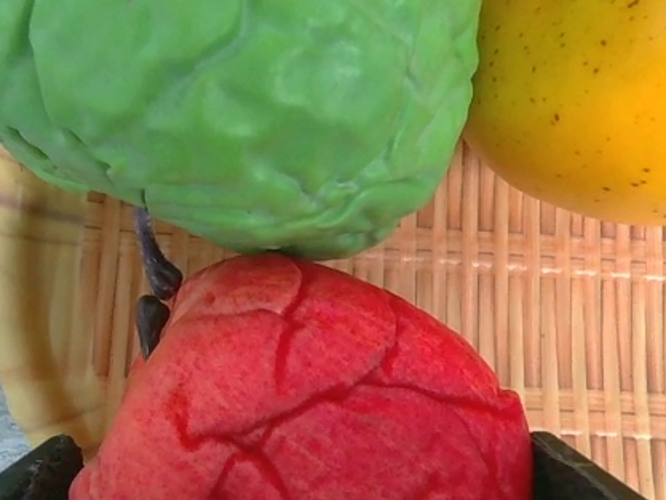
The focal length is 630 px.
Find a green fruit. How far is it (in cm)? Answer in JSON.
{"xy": [235, 51], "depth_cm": 5.7}
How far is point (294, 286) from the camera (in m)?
0.075
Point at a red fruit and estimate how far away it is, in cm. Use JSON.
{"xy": [313, 462], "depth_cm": 6.7}
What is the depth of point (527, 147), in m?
0.087
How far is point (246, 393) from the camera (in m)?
0.067
